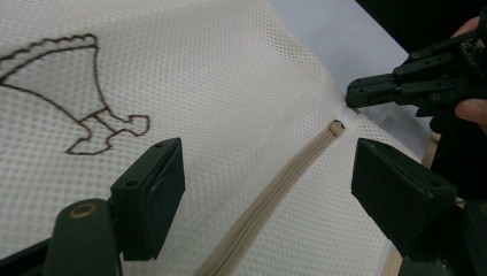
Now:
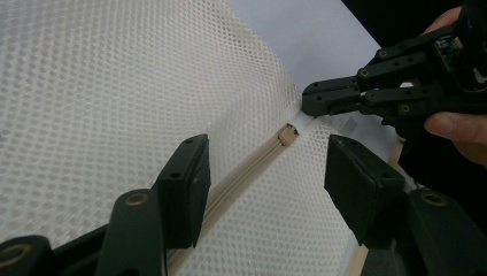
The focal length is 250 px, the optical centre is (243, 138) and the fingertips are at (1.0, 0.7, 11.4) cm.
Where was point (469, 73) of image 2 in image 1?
out of view
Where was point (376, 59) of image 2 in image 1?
[409, 60]
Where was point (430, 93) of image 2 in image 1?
[457, 84]
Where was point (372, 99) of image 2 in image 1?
[407, 90]
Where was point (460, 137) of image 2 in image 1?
[485, 120]
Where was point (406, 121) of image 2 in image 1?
[438, 108]
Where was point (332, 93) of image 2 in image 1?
[372, 87]
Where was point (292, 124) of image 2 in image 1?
[339, 120]
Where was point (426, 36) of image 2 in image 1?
[453, 39]
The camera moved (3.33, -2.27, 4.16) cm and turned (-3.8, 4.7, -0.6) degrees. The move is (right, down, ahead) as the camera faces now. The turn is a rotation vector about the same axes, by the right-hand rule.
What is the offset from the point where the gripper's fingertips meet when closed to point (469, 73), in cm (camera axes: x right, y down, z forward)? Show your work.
Same point in image 1: out of view, so can't triangulate
Depth ≈ 15.6 cm
Right of the camera = (x - centre x) × depth / focal length = (469 - 243) × 15.6 / 250 = 14.1 cm
Down from the camera = (y - centre y) × depth / focal length = (73 - 138) × 15.6 / 250 = -4.1 cm
Offset = (right, down, depth) - fingertips = (14.1, -4.1, 15.6) - (1.0, 0.7, 11.4) = (13.1, -4.8, 4.2) cm
Would the fingertips close on that exact spot? no
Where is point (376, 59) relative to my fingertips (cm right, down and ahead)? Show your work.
Same point in image 1: (409, 60)
Lens distortion: small, but the shift is too small to rely on once the turn is undone
Depth ≈ 19.1 cm
Right of the camera = (x - centre x) × depth / focal length = (376 - 243) × 19.1 / 250 = 10.2 cm
Down from the camera = (y - centre y) × depth / focal length = (59 - 138) × 19.1 / 250 = -6.0 cm
Offset = (right, down, depth) - fingertips = (10.2, -6.0, 19.1) - (1.0, 0.7, 11.4) = (9.2, -6.7, 7.7) cm
Would the fingertips close on that exact spot? no
